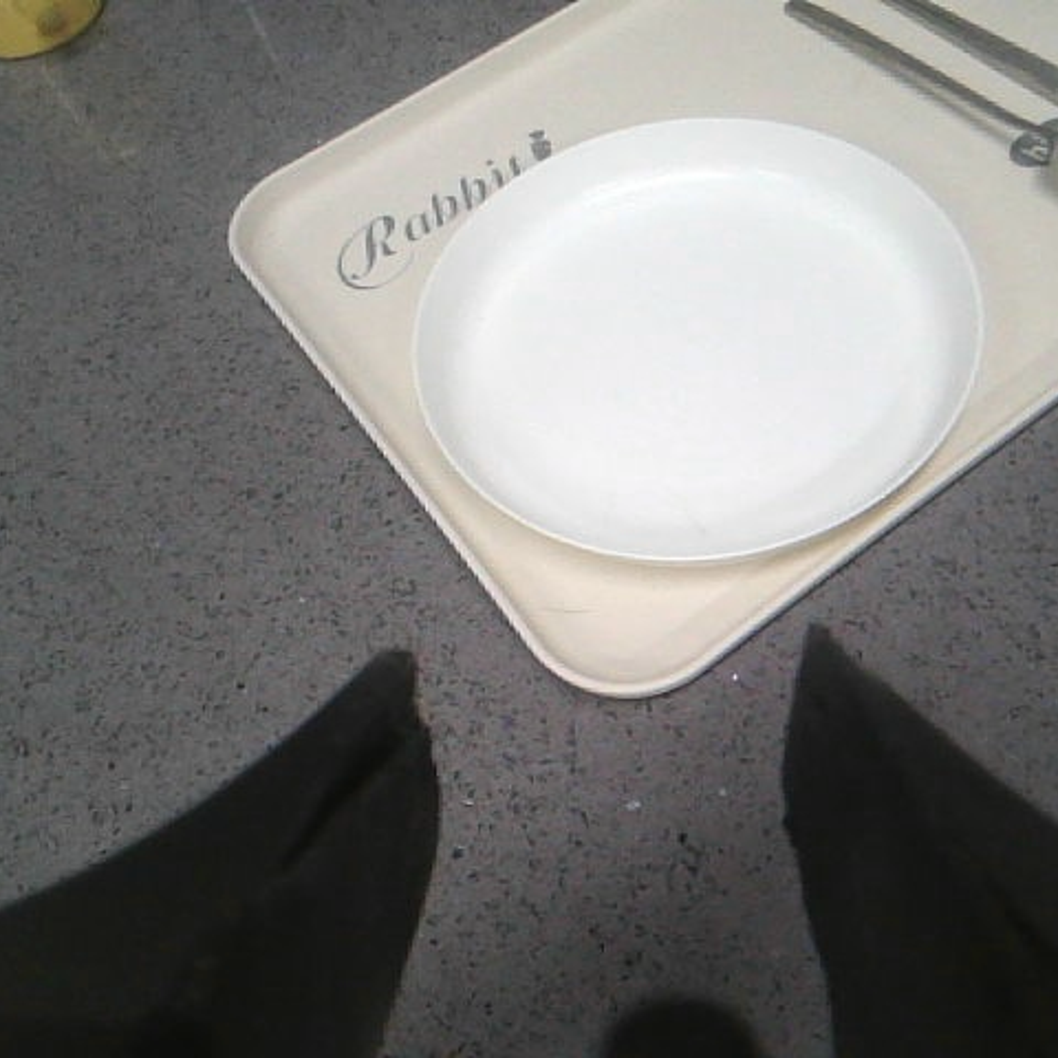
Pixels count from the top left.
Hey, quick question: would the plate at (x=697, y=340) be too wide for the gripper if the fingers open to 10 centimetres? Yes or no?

Yes.

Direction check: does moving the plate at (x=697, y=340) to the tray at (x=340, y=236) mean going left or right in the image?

Left.

